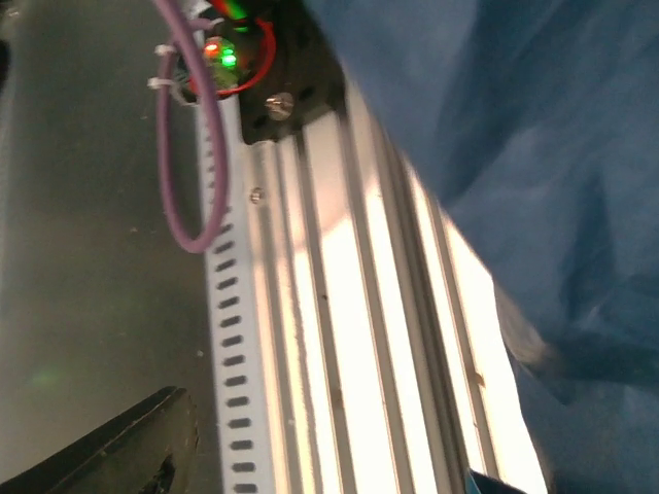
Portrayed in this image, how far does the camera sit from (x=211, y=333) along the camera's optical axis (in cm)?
27.0

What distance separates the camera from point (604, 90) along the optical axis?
0.487 ft

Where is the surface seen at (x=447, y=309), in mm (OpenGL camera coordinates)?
(49, -26, -179)

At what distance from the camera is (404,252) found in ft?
0.642

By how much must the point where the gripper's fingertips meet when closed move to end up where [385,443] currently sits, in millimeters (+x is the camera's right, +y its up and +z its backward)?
(15, -49, -93)

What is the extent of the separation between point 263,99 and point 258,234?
7.6 centimetres

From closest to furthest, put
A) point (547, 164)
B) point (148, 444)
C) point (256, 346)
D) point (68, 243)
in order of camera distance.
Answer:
point (148, 444) < point (547, 164) < point (256, 346) < point (68, 243)

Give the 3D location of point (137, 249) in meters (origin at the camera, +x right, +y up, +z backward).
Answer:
(-0.139, -0.002, -0.333)

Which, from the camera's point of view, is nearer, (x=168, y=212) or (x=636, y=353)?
(x=636, y=353)

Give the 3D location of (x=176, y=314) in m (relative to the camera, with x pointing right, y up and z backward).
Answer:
(-0.098, -0.044, -0.293)

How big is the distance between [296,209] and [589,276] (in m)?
0.147

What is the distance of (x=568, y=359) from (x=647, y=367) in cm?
2.3

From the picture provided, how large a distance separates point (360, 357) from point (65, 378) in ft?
0.939

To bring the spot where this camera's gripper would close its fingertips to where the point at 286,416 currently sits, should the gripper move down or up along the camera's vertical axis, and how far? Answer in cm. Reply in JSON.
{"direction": "down", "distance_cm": 5.1}

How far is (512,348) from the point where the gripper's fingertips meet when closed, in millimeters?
88

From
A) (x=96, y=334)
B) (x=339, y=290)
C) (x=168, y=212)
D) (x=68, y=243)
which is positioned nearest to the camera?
(x=339, y=290)

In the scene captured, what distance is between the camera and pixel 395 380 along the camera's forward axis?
18.9cm

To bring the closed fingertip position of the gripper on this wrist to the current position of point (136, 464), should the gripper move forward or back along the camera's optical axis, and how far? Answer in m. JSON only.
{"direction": "back", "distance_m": 0.019}

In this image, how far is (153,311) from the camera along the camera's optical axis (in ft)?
1.012

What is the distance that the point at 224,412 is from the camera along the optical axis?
0.825 ft

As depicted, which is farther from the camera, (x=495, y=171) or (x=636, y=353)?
(x=495, y=171)

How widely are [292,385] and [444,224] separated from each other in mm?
111

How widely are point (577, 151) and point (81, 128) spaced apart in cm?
41.9

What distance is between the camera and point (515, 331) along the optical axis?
0.519ft

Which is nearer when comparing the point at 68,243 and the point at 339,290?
the point at 339,290

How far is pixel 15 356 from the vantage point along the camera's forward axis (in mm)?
431

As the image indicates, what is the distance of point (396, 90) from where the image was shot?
0.193 metres
